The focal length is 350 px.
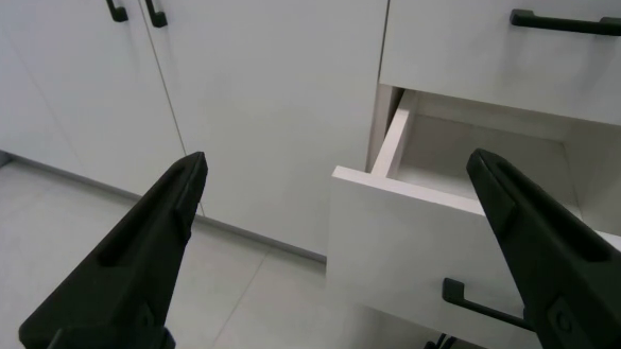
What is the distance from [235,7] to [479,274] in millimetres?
470

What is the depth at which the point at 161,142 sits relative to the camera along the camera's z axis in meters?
0.736

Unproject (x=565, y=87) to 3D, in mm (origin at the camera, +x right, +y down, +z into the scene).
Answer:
(301, -103, 405)

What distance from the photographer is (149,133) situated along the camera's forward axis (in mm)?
733

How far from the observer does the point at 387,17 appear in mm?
435

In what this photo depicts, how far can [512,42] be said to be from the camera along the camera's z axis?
39.9 centimetres

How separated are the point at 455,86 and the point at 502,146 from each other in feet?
0.872

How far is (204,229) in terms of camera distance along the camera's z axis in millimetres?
929

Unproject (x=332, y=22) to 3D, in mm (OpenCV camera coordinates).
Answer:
(30, -200, 461)

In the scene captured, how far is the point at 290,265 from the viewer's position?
0.850 m

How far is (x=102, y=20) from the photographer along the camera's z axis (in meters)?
0.603

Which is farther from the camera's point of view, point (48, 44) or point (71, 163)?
point (71, 163)

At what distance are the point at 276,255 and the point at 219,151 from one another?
0.325 metres

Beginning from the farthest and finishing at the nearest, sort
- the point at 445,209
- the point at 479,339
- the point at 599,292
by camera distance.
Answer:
1. the point at 479,339
2. the point at 445,209
3. the point at 599,292

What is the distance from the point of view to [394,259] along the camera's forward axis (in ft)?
1.353

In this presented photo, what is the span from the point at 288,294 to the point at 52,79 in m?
0.697

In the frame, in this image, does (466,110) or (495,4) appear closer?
(495,4)

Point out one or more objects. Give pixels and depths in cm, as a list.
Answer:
- cabinets (263, 94): 56.9 cm
